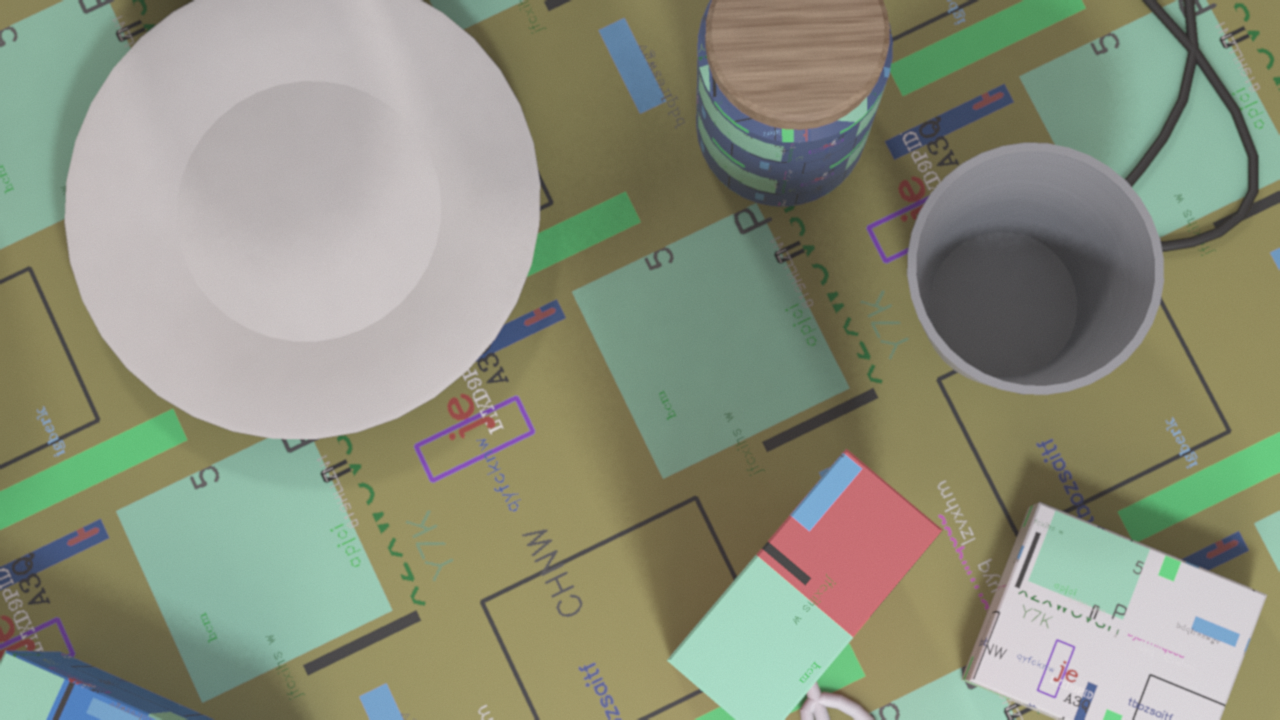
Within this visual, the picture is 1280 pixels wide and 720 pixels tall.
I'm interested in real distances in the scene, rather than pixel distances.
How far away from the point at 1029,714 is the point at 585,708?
0.168 m

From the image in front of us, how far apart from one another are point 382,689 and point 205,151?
0.726 ft

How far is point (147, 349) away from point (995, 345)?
0.325m

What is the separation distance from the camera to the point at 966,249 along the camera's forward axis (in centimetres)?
85.6

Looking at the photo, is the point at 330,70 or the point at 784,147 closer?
the point at 784,147

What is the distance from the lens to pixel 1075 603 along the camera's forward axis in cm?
81.4

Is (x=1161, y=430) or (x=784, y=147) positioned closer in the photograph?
(x=784, y=147)

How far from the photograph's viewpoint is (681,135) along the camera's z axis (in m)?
0.869

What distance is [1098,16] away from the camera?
2.861 feet

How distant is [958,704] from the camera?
837mm

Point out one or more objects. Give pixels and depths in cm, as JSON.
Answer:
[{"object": "jar", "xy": [789, 93], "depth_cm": 73.5}, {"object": "cup", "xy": [1035, 269], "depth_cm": 85.5}]

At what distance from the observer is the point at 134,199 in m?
0.859

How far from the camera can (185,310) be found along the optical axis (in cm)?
85.5

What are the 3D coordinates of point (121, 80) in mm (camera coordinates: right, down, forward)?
(-201, -108, 858)

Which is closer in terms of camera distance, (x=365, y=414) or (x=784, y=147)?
(x=784, y=147)

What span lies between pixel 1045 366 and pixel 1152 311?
0.263ft

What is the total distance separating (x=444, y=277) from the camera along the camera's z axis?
85.5 cm

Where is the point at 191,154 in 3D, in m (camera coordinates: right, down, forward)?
(-0.176, -0.081, 0.868)
